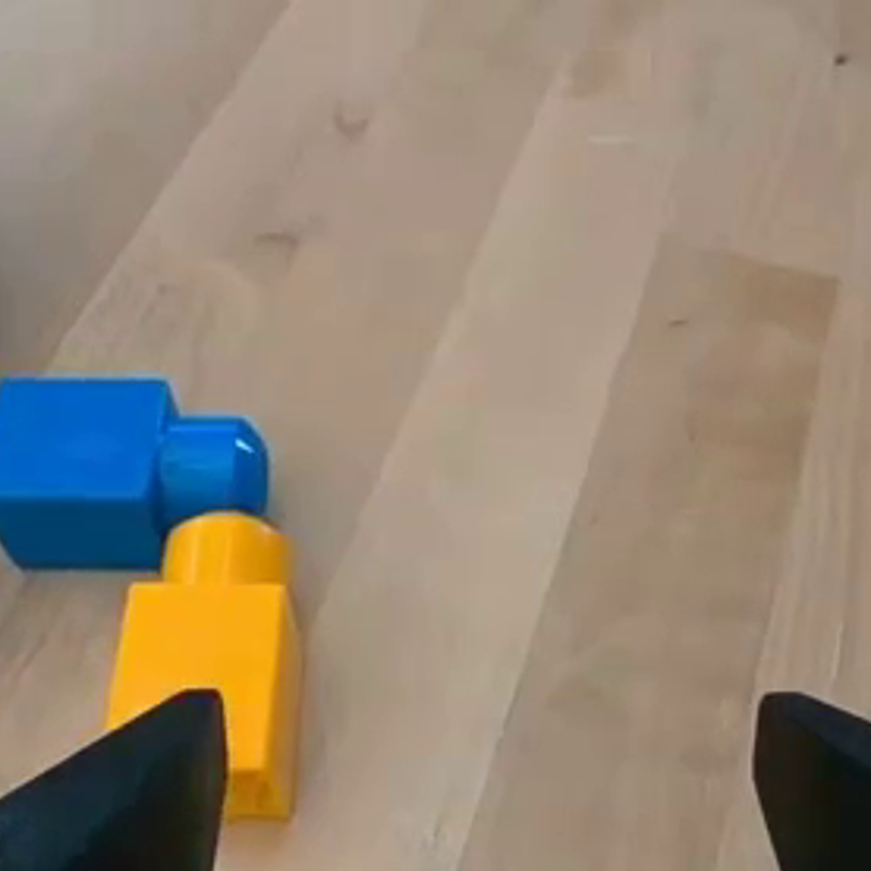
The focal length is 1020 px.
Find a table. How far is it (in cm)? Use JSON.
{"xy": [463, 850], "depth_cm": 20.1}
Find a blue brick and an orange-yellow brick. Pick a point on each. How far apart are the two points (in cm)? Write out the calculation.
Blue brick: at (80, 473), depth ≈ 21.2 cm
Orange-yellow brick: at (212, 655), depth ≈ 19.1 cm
Offset in the image plane ≈ 4.8 cm
Depth offset = 21.2 - 19.1 = 2.1 cm
Straight-line distance = √(offset in the image plane² + depth offset²) = √(4.8² + 2.1²) = 5.2 cm
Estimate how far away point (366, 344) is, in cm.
26.5
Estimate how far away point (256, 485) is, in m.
0.224
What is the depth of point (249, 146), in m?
0.303
